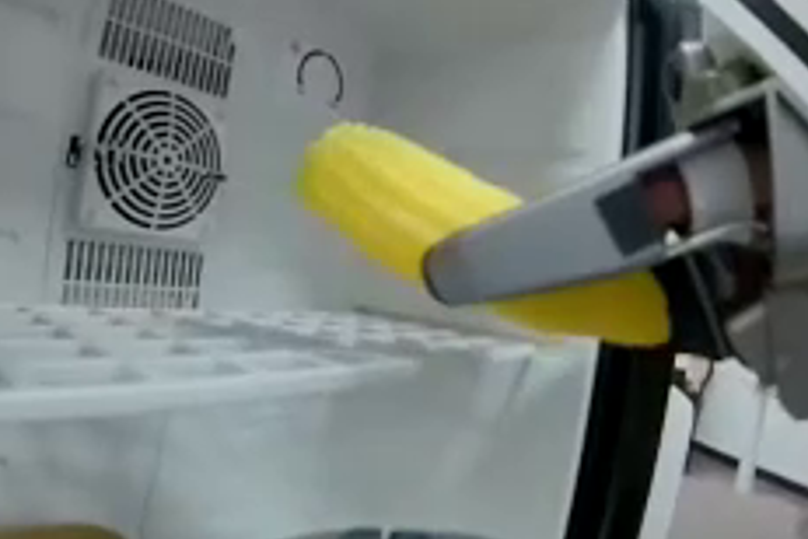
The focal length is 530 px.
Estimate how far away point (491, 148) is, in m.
0.357
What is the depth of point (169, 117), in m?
0.294
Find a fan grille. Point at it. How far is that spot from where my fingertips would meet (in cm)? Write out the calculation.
Where the fingertips would meet: pixel (418, 513), depth ≈ 11.0 cm
Fan grille: pixel (162, 176), depth ≈ 29.4 cm
Forward = object depth - fingertip depth = 29.4 - 11.0 = 18.4 cm
Right of the fingertips ≈ -13.7 cm
Down from the fingertips ≈ -10.9 cm
Distance = √(forward² + right² + down²) = √(18.4² + (-13.7)² + (-10.9)²) = 25.4 cm
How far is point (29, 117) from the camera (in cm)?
23.4
